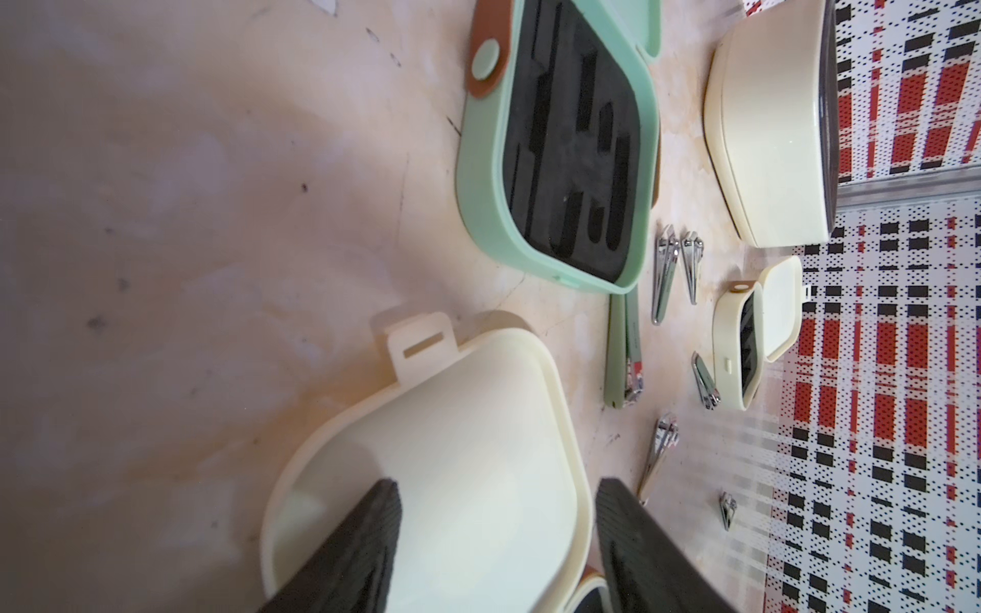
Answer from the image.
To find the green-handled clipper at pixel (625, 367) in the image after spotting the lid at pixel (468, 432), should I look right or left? right
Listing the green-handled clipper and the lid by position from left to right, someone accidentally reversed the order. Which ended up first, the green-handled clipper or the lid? the green-handled clipper
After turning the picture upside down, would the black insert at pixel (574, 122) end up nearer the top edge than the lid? no
